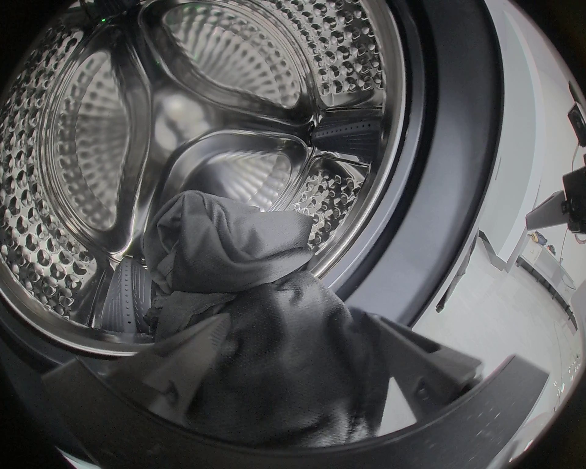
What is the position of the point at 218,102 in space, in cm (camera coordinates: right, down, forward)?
(-10.5, -18.6, 17.1)

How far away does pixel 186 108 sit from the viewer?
15.0 cm

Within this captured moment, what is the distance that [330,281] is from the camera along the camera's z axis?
0.117 m

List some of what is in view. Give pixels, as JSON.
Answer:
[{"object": "grey door seal", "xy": [452, 153]}]

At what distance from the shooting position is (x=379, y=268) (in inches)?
4.11

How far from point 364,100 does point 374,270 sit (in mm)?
261

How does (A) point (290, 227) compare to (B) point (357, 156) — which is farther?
(B) point (357, 156)

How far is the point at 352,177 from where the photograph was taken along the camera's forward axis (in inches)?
9.97

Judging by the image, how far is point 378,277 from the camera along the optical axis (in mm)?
101

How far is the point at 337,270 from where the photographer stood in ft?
0.393

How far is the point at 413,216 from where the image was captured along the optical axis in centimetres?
9.7

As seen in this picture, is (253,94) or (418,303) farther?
(253,94)

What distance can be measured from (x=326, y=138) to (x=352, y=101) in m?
0.082

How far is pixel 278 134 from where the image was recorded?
26.4 centimetres

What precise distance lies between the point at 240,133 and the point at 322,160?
17.1cm

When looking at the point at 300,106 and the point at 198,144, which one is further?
the point at 300,106

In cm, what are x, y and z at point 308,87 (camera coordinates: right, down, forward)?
(3.1, -29.7, 25.0)

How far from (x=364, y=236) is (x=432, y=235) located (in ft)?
0.163
